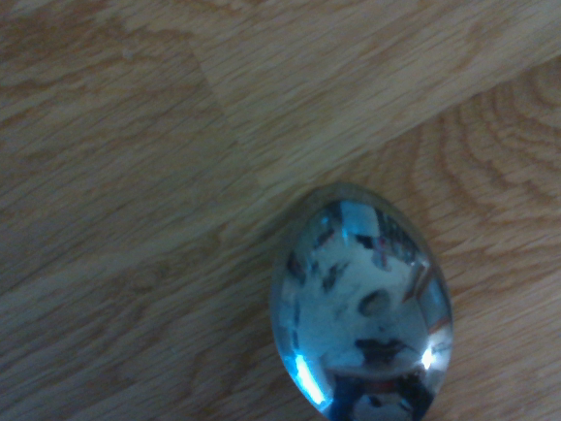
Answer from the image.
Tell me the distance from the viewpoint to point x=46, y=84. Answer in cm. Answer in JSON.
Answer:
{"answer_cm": 16.6}
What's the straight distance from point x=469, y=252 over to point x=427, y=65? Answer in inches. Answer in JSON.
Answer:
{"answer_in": 2.1}
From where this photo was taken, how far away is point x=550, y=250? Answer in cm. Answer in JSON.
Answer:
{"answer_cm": 15.7}
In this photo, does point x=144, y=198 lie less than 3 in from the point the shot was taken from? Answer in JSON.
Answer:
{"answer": false}
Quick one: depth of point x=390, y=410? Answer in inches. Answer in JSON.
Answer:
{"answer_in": 5.0}
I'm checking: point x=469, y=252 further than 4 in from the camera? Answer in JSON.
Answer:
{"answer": true}
